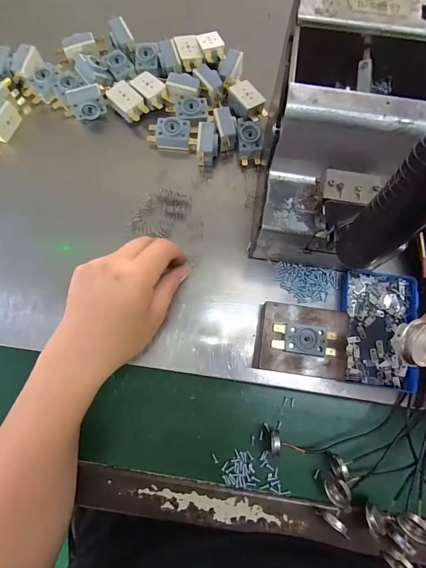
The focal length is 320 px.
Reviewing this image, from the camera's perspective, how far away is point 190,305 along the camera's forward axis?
339mm

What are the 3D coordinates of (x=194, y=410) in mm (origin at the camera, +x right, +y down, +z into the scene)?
(-19, 133, 330)

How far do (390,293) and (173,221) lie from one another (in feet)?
0.78

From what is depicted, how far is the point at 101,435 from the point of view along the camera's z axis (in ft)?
1.05

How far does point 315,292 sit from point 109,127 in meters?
0.31

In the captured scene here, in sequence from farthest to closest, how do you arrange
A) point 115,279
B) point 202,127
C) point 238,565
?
point 202,127 > point 238,565 > point 115,279

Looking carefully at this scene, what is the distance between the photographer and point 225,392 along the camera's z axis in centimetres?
33.2

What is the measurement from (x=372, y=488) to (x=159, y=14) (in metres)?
0.69

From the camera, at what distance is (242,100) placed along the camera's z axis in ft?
1.21

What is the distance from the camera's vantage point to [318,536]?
0.29 m

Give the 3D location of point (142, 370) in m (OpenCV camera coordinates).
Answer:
(-0.074, 0.093, 0.338)

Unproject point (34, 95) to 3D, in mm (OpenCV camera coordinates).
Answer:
(-216, -226, 400)

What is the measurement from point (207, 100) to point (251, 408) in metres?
0.35

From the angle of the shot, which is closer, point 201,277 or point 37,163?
point 201,277

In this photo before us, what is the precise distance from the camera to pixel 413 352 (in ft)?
0.56

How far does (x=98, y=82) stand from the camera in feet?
1.25

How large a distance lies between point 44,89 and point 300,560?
56.4 cm

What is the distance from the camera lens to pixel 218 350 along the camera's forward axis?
0.32 meters

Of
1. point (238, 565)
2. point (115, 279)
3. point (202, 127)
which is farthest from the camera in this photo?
point (202, 127)

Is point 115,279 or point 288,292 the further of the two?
point 288,292

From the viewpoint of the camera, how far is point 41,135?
399mm

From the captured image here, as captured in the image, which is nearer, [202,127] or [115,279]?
[115,279]

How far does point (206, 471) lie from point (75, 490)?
12.3cm
